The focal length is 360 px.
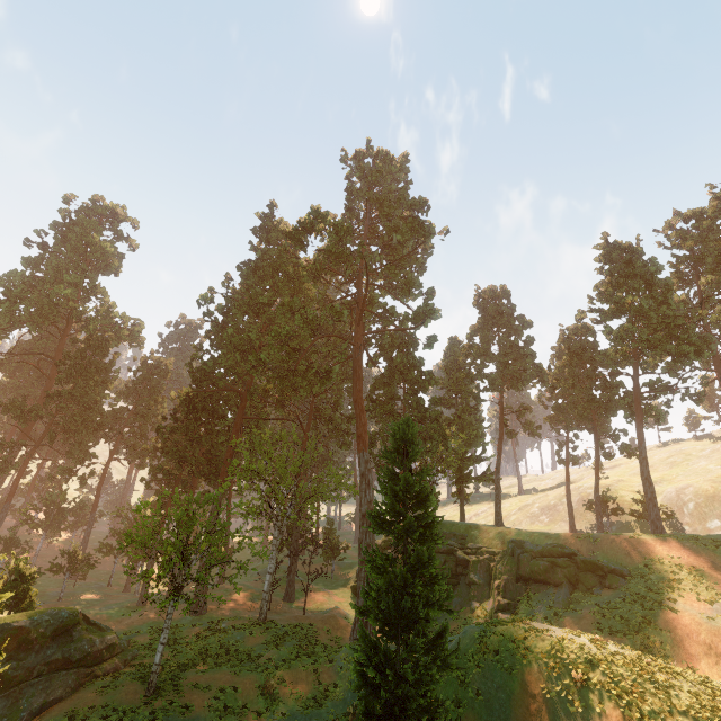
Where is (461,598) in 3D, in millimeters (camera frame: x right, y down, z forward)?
(9212, 21770, 32938)

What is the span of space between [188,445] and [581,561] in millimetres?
37176

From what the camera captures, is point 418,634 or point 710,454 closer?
point 418,634

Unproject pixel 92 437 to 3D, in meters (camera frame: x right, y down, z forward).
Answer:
(-36.34, 10.48, 48.97)

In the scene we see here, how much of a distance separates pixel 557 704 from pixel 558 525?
124 feet

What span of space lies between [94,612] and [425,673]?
33.9 metres

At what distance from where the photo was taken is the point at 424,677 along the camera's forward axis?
13.3 meters

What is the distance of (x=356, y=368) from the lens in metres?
34.5

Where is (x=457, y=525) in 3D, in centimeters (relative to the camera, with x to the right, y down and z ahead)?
(1082, 1833, 4003)

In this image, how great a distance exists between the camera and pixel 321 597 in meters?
38.7

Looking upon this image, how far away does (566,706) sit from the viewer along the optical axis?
634 inches

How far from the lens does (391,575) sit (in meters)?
16.0

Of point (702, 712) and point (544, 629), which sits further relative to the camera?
point (544, 629)

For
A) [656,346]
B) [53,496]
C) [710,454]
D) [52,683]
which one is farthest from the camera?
[710,454]

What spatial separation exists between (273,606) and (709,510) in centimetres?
4776

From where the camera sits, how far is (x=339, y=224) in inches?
1328

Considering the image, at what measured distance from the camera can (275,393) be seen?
141ft

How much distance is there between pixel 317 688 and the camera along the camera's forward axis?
21688mm

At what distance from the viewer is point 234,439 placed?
35531 mm

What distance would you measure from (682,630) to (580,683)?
10.3 metres

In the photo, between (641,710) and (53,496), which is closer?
(641,710)

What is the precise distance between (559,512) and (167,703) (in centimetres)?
5101

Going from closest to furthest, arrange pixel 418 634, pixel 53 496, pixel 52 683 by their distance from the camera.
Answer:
pixel 418 634 < pixel 52 683 < pixel 53 496
